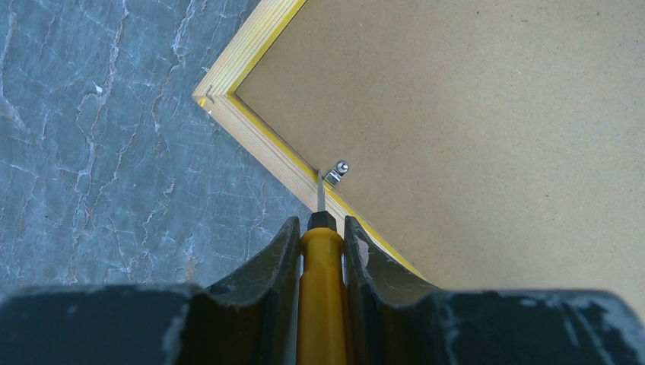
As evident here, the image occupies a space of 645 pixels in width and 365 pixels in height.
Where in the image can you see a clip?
(337, 173)

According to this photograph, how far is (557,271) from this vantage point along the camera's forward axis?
193 mm

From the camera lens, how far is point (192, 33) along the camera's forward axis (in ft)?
0.64

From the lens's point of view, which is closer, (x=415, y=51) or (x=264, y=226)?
(x=415, y=51)

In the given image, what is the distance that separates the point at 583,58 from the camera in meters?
0.16

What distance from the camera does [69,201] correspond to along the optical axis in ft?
0.81

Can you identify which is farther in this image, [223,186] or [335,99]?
[223,186]

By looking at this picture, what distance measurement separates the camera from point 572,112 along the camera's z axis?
0.17 meters

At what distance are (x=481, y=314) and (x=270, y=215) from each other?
0.651 feet

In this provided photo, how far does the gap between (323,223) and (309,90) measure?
0.282 ft

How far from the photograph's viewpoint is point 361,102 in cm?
18.3

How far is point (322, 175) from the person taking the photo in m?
0.20

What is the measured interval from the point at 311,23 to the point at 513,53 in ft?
0.34

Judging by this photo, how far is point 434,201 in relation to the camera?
19.3cm

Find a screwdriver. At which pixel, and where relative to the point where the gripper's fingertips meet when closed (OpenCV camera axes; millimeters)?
(322, 266), offset (0, 10, -37)

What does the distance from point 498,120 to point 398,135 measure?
0.172 feet

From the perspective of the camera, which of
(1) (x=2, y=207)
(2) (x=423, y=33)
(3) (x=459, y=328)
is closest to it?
(3) (x=459, y=328)

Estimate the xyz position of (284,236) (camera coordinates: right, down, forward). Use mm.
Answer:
(-16, 19, 118)

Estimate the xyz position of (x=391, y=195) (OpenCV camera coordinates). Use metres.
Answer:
(0.038, 0.007, 0.196)
